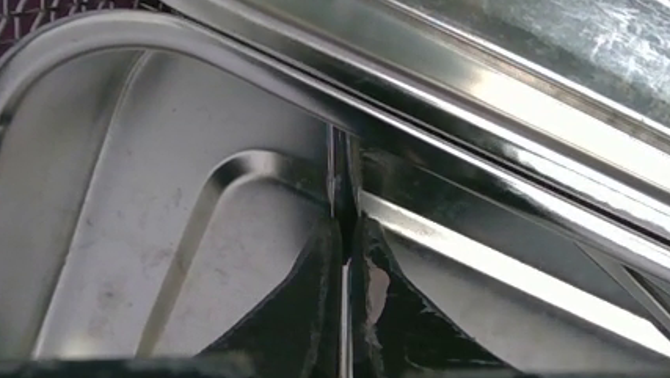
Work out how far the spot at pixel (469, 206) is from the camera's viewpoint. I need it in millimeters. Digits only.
154

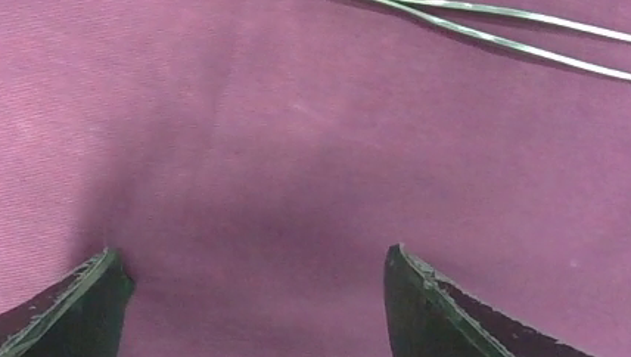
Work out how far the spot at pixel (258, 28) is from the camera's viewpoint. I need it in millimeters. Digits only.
146

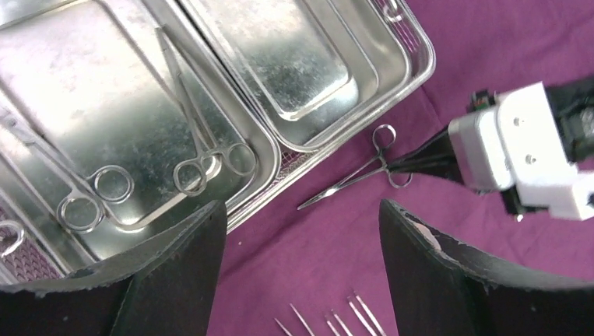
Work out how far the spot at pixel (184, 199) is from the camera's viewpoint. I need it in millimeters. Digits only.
271

